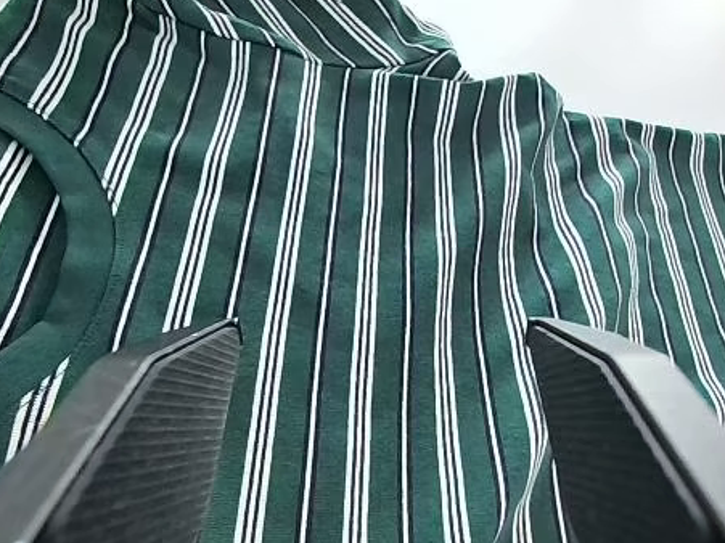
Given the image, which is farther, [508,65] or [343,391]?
[508,65]

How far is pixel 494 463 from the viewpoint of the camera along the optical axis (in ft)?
0.586

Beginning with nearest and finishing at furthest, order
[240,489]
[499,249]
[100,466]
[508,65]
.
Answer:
[100,466]
[240,489]
[499,249]
[508,65]

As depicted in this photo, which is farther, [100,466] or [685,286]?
[685,286]

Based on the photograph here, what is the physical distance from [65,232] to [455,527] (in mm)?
179

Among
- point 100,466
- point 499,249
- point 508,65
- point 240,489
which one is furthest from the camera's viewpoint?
point 508,65

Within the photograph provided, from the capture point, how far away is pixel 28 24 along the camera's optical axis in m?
0.223

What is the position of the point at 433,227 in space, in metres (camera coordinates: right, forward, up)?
(0.033, 0.227, 0.020)

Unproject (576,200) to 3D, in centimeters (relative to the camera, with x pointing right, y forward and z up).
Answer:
(11.4, 25.5, 3.8)

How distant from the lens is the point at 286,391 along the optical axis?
18.0 cm

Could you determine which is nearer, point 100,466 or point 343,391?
point 100,466

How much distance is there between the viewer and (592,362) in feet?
0.230

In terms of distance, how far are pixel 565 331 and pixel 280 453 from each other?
120mm

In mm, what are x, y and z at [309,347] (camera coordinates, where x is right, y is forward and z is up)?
(-20, 190, -30)

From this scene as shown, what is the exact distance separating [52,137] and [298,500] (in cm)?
17.0

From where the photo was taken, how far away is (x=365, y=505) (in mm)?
165

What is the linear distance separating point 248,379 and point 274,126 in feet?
0.399

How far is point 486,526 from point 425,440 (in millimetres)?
36

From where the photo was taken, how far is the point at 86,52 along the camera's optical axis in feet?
0.747

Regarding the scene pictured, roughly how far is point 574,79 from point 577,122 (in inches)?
1.70

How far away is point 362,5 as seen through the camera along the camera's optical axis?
11.40 inches

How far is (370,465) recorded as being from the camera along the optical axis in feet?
0.565

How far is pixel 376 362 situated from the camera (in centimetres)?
19.1
